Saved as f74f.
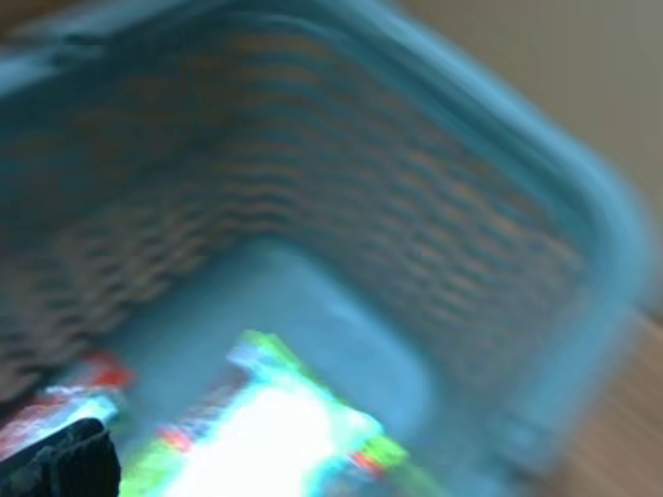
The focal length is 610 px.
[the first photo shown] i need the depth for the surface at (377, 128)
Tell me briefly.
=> The depth is 41.0 cm.
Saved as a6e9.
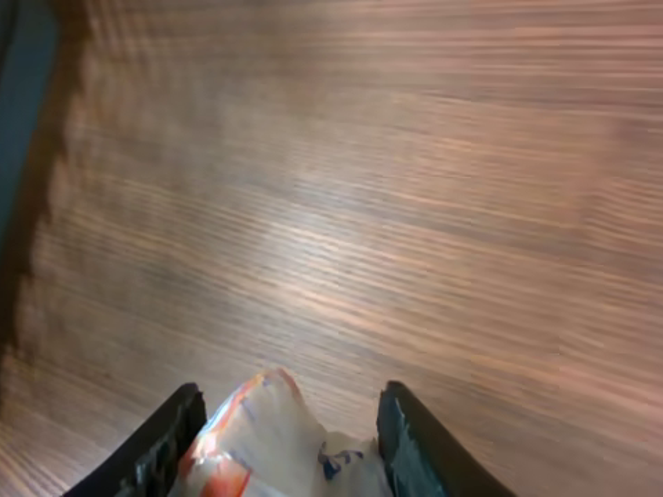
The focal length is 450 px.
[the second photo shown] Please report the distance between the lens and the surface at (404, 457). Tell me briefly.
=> Its depth is about 7.8 cm.
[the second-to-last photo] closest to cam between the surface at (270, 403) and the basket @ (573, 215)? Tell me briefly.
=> The basket @ (573, 215) is closest.
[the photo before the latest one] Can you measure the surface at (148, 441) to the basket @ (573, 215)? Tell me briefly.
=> Somewhere around 33.3 cm.
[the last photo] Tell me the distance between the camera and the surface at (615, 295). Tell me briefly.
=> 15.3 cm, roughly.
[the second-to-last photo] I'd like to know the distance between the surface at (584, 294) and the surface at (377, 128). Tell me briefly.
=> 17.6 cm or so.
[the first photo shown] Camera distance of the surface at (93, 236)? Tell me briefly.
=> I'd say 42.8 cm.
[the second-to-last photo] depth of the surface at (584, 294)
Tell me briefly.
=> It's roughly 31.9 cm from the lens.
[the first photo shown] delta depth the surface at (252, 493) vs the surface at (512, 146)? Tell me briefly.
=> 11.1 cm behind.
